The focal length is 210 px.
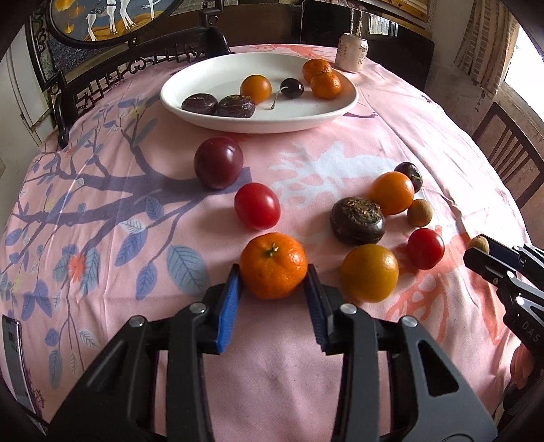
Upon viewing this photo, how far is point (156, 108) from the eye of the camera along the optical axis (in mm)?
230

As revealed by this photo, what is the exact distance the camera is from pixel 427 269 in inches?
4.84

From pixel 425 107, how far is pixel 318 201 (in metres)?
0.359

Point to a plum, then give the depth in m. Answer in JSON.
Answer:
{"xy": [219, 162], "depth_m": 0.144}

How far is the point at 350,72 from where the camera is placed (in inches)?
13.89

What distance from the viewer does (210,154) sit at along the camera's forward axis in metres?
0.142

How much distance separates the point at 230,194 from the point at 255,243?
0.065 metres

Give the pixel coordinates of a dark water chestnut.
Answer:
(358,221)

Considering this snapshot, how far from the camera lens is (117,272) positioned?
0.397ft

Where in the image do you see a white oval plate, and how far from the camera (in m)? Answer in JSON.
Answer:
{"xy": [258, 122], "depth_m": 0.162}

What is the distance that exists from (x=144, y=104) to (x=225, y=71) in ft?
0.463

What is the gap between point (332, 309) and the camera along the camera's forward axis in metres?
0.077

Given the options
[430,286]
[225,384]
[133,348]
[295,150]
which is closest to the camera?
[133,348]

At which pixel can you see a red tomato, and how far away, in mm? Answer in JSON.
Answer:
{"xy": [256, 206], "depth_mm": 131}

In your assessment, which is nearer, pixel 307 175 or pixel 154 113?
pixel 307 175

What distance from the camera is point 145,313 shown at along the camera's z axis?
0.109 metres

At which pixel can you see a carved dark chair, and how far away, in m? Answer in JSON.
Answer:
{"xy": [135, 68], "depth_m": 0.274}

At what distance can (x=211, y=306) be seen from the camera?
7.8cm

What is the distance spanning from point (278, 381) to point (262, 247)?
82mm

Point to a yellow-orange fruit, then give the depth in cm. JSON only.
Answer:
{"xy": [370, 272], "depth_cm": 10.5}

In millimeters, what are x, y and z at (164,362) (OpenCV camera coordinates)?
(-66, 90, 92)

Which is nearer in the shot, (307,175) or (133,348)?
(133,348)

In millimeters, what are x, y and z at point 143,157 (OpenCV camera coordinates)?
(-133, -61, 182)
